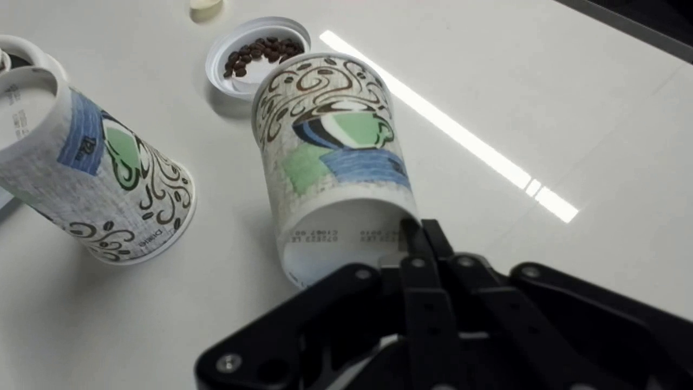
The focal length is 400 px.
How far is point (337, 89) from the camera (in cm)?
19.7
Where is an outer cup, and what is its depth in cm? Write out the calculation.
Location: (83, 169)
Edge pixels: (44, 216), (116, 120)
Size in the image = sqrt((116 - 44)**2 + (216 - 120)**2) = 120 px
Real size ~ 6.8 cm
Distance from the camera = focal length * real size / size in the image = 400 * 6.8 / 120 = 22.7 cm
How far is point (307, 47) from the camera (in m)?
0.34
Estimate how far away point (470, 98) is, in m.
0.30
